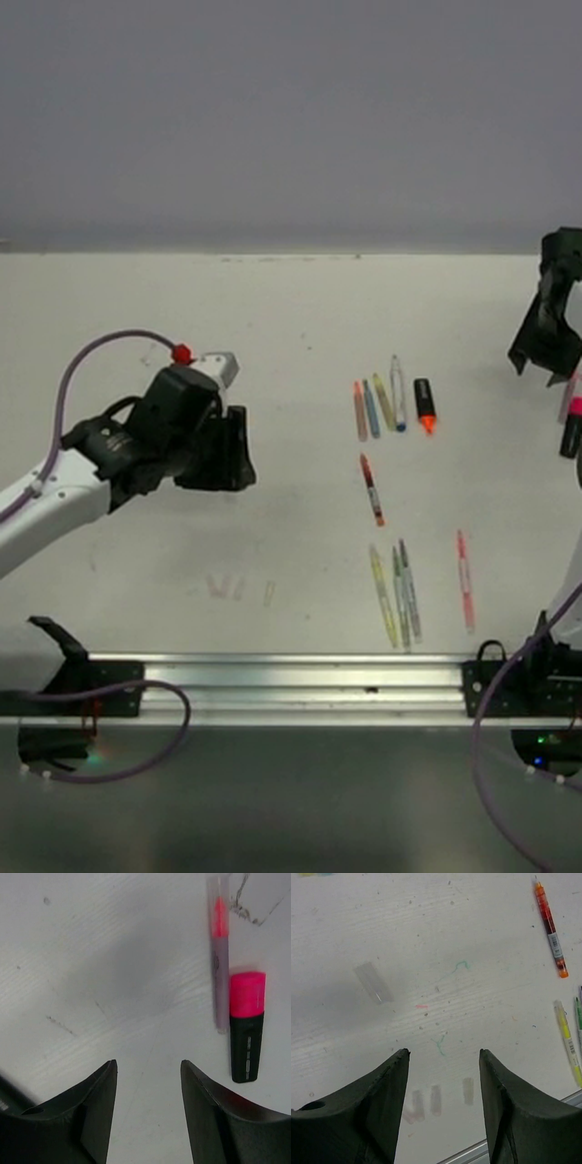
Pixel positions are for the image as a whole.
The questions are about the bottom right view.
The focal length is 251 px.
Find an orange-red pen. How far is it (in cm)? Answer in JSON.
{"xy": [549, 927], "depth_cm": 28.7}
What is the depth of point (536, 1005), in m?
0.312
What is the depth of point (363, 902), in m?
0.222
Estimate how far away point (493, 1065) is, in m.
0.116
